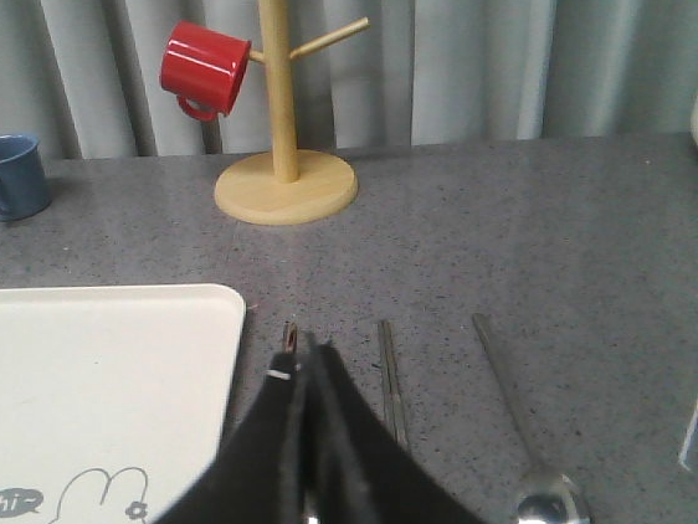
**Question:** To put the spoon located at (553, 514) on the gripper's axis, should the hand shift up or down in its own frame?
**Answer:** For pointing at the spoon located at (553, 514), the required vertical shift in the end effector's frame is down.

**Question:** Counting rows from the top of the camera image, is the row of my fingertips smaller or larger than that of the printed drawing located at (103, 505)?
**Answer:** The row number is smaller for the fingertips.

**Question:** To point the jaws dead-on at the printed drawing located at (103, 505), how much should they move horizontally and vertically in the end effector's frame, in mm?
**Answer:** Shift 110 millimetres to the left and 189 millimetres down.

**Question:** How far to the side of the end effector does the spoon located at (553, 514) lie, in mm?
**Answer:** Should be 126 millimetres to the right.

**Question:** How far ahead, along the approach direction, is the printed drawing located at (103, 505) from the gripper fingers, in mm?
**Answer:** Roughly 165 millimetres ahead of the tips.

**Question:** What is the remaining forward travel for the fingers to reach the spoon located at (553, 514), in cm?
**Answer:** 14.5 centimetres forward.

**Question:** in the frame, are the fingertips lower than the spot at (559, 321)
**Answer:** Yes.

